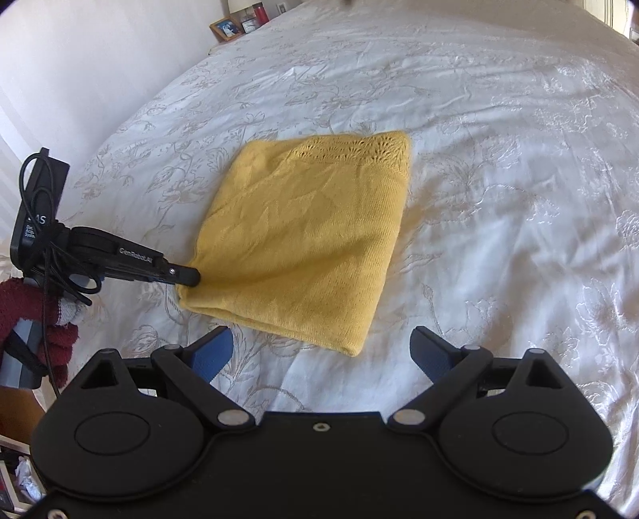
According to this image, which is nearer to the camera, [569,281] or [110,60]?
[569,281]

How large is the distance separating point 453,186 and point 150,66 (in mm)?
1674

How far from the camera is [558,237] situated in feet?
0.65

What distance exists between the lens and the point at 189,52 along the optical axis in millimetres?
1295

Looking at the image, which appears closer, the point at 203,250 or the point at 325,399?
the point at 325,399

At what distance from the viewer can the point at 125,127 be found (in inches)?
23.38

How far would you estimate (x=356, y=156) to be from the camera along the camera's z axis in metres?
0.28

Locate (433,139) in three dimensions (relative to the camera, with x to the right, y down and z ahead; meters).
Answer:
(0.126, -0.140, 0.303)

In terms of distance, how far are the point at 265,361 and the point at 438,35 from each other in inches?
30.82

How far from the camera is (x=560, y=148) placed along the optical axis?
0.25 metres

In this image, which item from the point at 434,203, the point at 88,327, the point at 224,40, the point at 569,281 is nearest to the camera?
the point at 569,281

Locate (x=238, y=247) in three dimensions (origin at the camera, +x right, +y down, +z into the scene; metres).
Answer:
(-0.081, -0.015, 0.277)

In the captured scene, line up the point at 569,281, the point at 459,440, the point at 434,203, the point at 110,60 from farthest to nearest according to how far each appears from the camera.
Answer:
the point at 110,60, the point at 434,203, the point at 569,281, the point at 459,440

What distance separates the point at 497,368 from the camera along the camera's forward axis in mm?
77

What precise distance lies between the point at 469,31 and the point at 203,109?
703mm

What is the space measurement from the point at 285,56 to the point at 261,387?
0.76 metres

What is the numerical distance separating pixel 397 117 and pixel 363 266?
23.7 centimetres

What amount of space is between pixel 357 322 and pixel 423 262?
75 millimetres

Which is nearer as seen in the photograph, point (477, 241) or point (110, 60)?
point (477, 241)

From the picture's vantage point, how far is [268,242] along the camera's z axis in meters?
0.27

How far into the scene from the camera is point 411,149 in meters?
0.30

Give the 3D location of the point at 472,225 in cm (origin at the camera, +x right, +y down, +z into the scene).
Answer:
(12.7, -3.2, 23.0)

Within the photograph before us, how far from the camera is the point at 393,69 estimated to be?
434 millimetres
